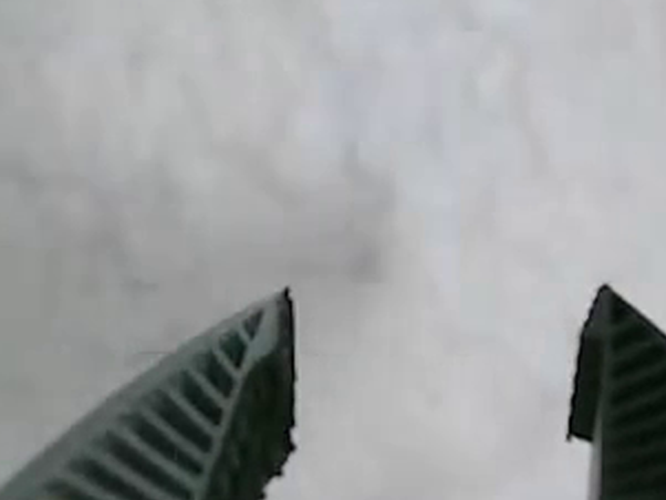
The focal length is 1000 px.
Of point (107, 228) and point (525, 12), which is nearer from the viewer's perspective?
point (525, 12)

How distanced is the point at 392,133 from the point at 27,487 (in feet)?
0.335

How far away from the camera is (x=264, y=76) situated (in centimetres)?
18.6

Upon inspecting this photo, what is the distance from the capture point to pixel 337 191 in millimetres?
183

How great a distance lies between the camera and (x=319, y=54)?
0.183 m

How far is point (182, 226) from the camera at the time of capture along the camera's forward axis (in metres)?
0.190

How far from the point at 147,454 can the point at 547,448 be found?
9.4 cm

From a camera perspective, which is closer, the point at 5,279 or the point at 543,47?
the point at 543,47

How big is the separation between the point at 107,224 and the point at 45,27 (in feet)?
0.136

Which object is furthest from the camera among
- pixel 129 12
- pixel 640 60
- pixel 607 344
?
pixel 129 12

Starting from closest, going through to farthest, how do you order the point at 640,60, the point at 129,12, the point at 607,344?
the point at 607,344 → the point at 640,60 → the point at 129,12

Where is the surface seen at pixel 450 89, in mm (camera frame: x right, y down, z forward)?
(21, -29, 177)

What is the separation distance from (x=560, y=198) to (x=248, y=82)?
0.201ft

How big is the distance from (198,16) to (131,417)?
103mm

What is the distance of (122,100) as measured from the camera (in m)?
0.192

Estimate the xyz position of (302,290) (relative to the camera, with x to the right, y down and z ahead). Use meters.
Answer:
(-0.006, 0.007, 0.185)

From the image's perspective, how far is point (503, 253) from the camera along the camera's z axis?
17.6 cm

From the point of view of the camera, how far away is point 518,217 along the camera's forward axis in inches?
6.91

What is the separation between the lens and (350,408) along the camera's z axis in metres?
0.184

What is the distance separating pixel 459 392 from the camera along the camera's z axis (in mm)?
179

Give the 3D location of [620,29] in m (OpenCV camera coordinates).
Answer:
(0.050, -0.038, 0.170)

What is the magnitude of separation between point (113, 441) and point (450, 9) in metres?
0.106
